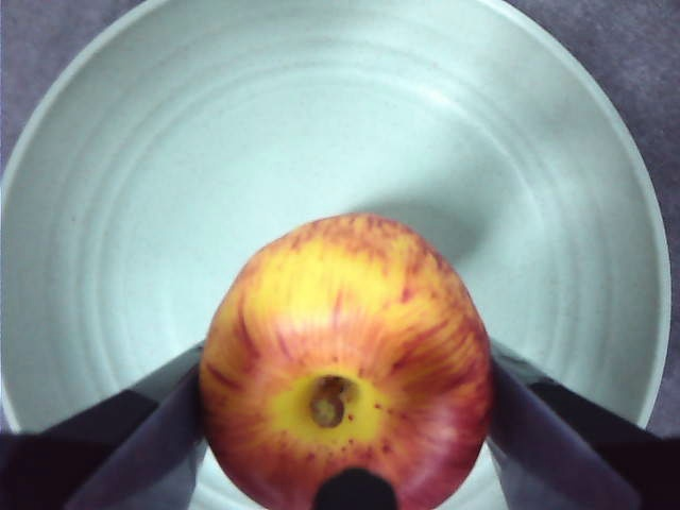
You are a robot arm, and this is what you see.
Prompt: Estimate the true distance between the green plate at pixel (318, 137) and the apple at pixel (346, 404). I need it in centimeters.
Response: 9.6 centimeters

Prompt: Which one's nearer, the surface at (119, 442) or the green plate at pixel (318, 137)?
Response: the surface at (119, 442)

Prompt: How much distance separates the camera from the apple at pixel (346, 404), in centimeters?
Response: 9.4 centimeters

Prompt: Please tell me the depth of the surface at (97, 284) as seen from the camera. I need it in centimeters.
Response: 16.6 centimeters

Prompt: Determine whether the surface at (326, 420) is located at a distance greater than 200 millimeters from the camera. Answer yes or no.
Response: no

